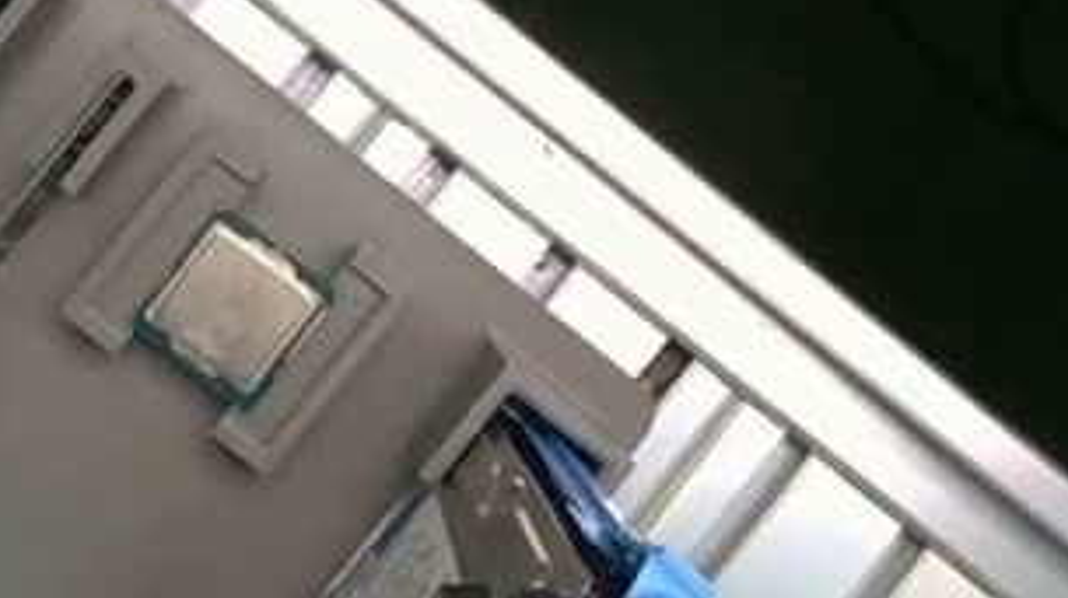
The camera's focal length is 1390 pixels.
In terms of width, is the processor chip smaller than 2 inches? Write 1 for yes and 0 for no.
Answer:
1
Identify the direction, left or right, in which the processor chip must move to be horizontally centred in the picture.
Answer:
Right.
